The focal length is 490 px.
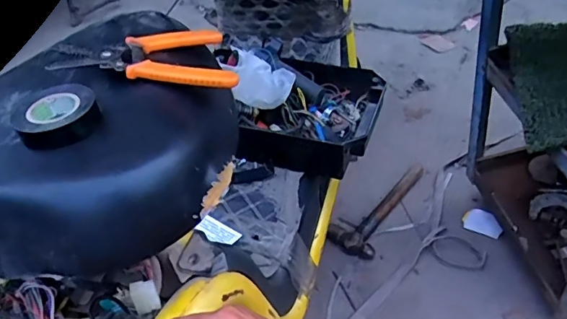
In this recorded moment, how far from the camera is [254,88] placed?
745 mm

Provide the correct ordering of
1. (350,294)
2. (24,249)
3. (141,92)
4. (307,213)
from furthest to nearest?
(350,294) > (307,213) > (141,92) > (24,249)

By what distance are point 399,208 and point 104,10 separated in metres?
1.301

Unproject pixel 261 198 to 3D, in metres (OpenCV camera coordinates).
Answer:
(-0.034, 0.060, 0.750)

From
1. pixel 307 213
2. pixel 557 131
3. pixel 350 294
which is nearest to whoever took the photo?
pixel 557 131

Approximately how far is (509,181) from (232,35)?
66.0 centimetres

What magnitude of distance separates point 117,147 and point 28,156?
0.203 feet

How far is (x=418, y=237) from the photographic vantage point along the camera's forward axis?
1.058 m

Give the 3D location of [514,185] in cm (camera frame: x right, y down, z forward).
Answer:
(49.4, 5.6, 103.7)

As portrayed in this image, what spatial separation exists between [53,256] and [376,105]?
58.9 centimetres

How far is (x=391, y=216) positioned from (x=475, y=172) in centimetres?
21.1

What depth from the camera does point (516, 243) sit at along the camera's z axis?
936 millimetres

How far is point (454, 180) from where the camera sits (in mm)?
1187

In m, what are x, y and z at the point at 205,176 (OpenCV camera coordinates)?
(-0.060, 0.013, 0.375)

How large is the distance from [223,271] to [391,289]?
0.594 m

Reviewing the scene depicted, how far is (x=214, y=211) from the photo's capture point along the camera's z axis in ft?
2.420

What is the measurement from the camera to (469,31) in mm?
1457

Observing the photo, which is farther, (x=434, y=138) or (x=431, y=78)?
(x=431, y=78)

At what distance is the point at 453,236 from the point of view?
103.4 centimetres

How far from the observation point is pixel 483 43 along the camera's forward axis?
812 millimetres

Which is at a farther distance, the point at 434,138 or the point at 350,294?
the point at 434,138

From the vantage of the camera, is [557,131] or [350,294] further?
[350,294]

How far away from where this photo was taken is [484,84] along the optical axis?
0.861 meters
